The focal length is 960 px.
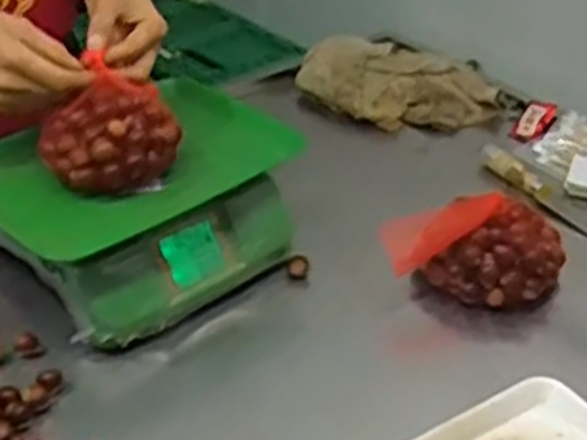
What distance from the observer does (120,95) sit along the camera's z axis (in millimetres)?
899

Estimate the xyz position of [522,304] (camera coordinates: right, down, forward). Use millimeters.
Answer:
(217, 80, 902)

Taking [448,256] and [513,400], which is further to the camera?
[448,256]

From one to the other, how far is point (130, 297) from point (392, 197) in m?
0.436

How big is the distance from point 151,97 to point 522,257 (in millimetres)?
380

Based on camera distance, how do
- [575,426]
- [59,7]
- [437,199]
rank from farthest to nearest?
[437,199], [59,7], [575,426]

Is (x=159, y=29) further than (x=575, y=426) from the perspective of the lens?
Yes

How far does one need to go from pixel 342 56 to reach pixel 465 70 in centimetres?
16.3

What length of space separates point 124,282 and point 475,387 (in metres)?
0.349

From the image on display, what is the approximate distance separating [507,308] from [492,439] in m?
0.255

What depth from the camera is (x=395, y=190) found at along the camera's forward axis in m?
1.203

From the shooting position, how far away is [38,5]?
1023 millimetres

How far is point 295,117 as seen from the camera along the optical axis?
1290mm

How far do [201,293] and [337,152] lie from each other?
0.397 m

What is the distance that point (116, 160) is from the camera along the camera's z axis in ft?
2.910

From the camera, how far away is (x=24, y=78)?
0.868 meters

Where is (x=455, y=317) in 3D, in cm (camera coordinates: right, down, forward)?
(15.6, 9.4, 92.3)

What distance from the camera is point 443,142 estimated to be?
1.155 metres

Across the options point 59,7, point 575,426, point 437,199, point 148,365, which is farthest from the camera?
point 437,199

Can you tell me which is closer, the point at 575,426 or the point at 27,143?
the point at 575,426

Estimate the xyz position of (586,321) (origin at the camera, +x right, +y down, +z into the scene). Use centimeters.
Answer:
(31.1, 10.8, 100.6)

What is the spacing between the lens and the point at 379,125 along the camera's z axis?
3.970 feet

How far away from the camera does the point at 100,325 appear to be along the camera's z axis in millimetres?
859
